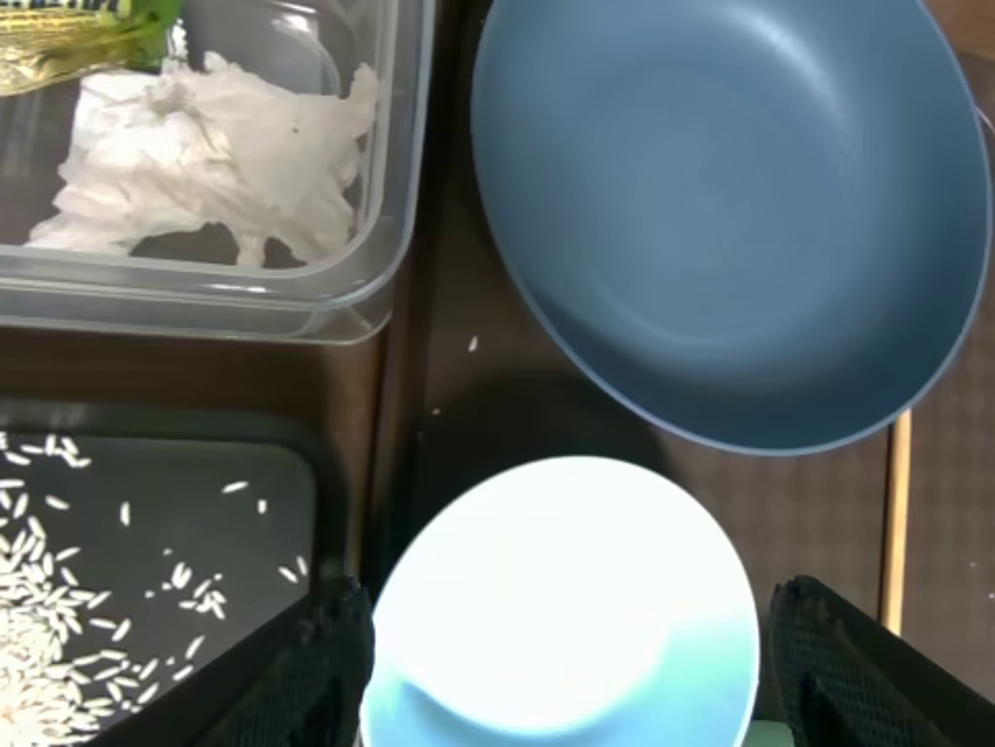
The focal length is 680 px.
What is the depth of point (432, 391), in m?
0.231
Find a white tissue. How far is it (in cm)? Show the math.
Pixel: (206, 146)
Edge pixels: (197, 229), (211, 54)
Size in pixels = √((211 − 197)² + (229 − 54)²) = 176 px
Physical size ≈ 4.9 cm
Distance from the camera = focal length × physical size ÷ size in pixels = 680 × 4.9 ÷ 176 = 18.9 cm
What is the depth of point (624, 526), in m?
0.232
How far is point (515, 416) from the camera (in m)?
0.240
